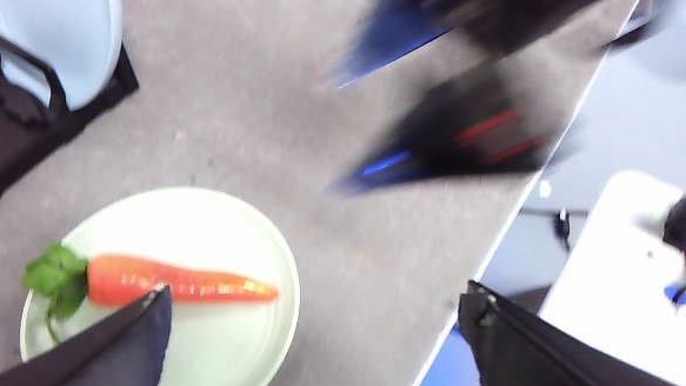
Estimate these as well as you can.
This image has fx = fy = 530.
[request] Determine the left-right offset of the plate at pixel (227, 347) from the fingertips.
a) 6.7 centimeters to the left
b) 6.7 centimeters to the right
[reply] a) 6.7 centimeters to the left
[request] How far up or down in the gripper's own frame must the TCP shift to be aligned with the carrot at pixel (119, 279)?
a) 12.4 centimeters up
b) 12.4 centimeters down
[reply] b) 12.4 centimeters down
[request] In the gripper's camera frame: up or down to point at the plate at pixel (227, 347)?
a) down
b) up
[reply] a) down
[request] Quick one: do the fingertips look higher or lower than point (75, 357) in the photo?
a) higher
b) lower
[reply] a) higher
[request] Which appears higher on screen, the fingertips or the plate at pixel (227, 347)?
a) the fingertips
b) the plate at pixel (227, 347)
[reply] a) the fingertips
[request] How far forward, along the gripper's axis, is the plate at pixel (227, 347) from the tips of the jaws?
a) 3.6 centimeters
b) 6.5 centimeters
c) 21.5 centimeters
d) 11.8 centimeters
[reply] c) 21.5 centimeters
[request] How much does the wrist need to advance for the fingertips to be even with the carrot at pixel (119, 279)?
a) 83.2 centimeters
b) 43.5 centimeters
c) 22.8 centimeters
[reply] c) 22.8 centimeters
